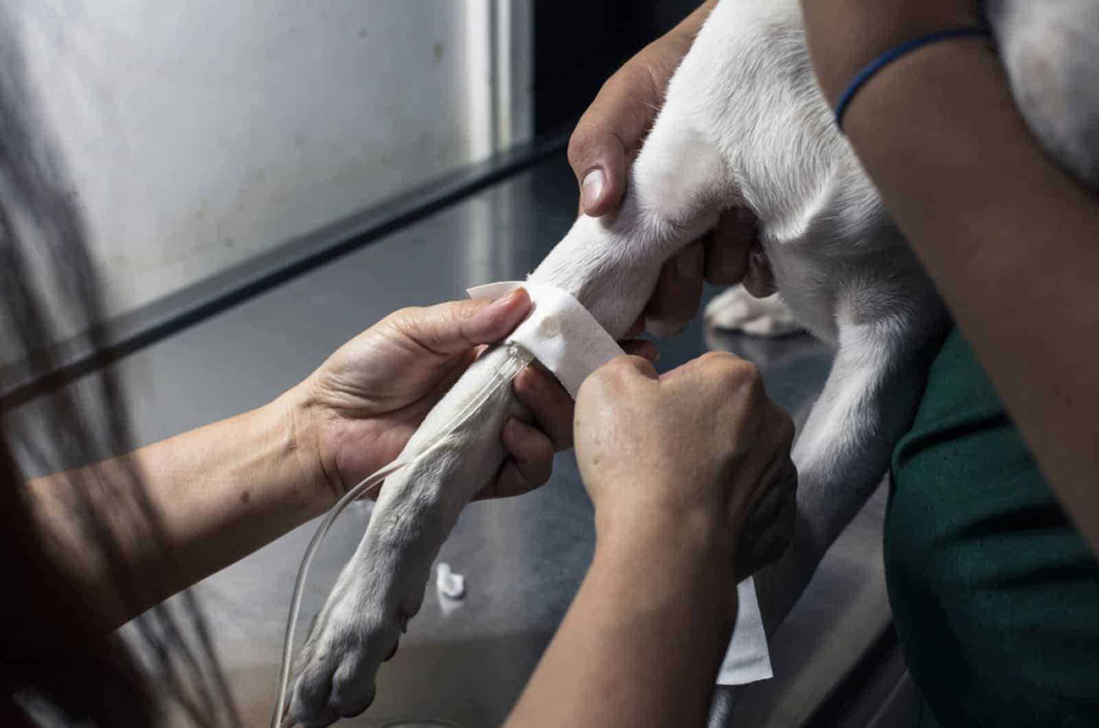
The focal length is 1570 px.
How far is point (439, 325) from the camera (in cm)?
82.9
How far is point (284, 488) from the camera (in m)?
0.852
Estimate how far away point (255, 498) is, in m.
0.838
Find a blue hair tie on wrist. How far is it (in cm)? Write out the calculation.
Position in the image: (896, 55)
Endpoints: (835, 104), (986, 27)
Apparent size = √((986 - 835)² + (104 - 27)²) = 169 px
Actual size ≈ 6.3 cm
Distance from the camera = focal length × actual size / apparent size = 1570 × 6.3 / 169 = 58.5 cm
